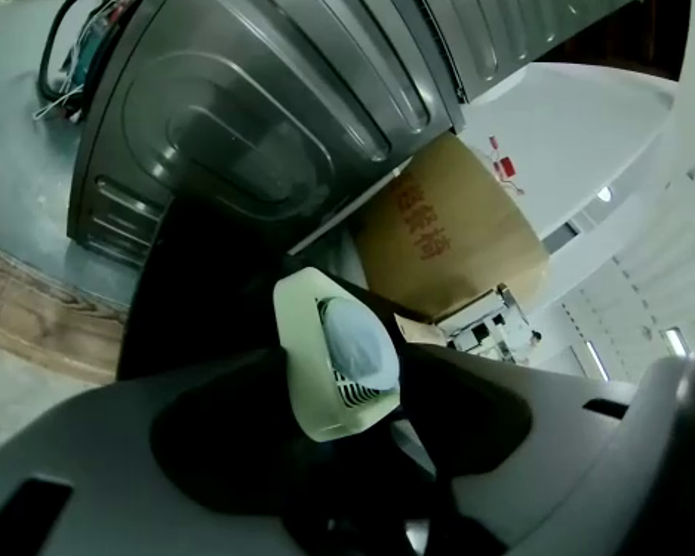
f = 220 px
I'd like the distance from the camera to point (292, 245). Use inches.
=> Approximately 22.4 in.
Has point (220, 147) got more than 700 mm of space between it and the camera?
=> no
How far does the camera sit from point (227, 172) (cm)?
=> Close to 34.8 cm.
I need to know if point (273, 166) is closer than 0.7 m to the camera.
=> yes
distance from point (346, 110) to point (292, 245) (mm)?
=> Approximately 355 mm.
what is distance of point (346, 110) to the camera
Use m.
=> About 0.306 m from the camera.
